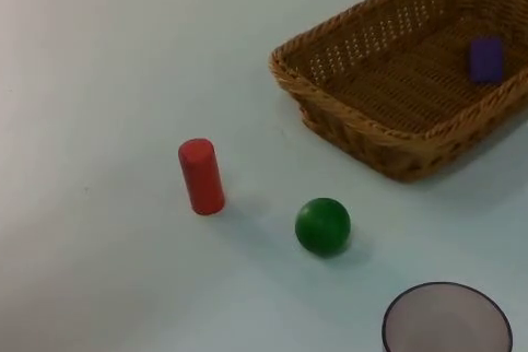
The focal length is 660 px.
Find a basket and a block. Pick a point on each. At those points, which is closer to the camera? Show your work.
Basket: pixel (362, 138), depth ≈ 56.5 cm
Block: pixel (485, 58), depth ≈ 65.9 cm
Compare the depths: 56.5 < 65.9
Closer: basket
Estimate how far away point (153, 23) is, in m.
0.790
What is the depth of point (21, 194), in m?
0.601
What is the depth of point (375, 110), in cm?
64.6
